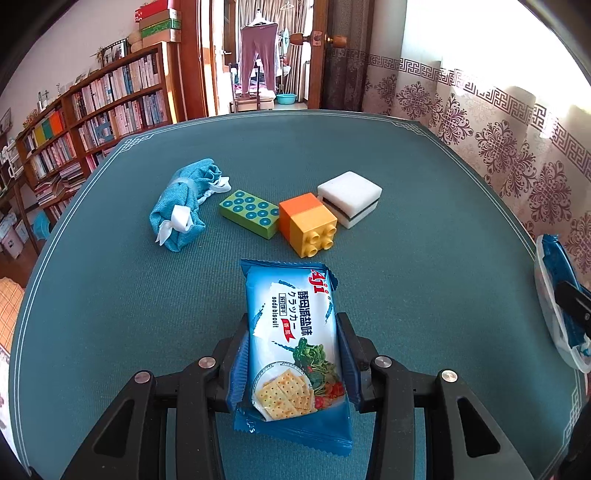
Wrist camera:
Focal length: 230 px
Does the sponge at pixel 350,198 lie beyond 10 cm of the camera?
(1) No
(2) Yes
(2) Yes
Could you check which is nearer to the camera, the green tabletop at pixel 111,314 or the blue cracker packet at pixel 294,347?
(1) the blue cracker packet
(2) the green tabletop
(1) the blue cracker packet
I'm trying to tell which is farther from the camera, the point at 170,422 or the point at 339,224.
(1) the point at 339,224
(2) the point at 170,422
(1) the point at 339,224
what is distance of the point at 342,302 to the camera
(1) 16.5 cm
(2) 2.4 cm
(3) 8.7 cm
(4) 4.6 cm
(1) 16.5 cm
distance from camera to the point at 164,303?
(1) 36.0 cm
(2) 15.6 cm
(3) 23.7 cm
(2) 15.6 cm
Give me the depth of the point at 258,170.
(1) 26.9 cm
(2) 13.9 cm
(1) 26.9 cm
